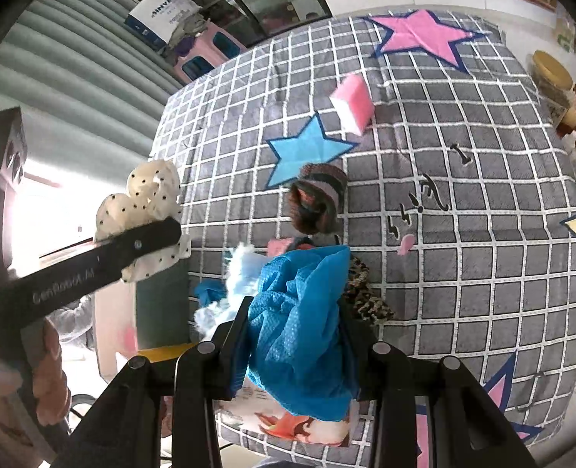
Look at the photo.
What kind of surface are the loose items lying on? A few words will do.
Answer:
A grey checked cloth with stars
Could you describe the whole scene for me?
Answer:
A black gripper holds a crumpled bright blue piece of fabric or plastic above a grey cloth with a white grid pattern and colourful stars. Nearby are a striped rolled-up item, a pink block, a few small dark squiggly pieces and some other soft, bunched-up items. Part of a person's hand shows at the left edge, and a pink plastic stool or chair is in the background.
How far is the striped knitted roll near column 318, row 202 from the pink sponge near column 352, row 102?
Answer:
around 120 mm
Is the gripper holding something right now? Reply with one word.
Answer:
Yes
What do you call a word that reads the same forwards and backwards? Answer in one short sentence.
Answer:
It is called a palindrome.
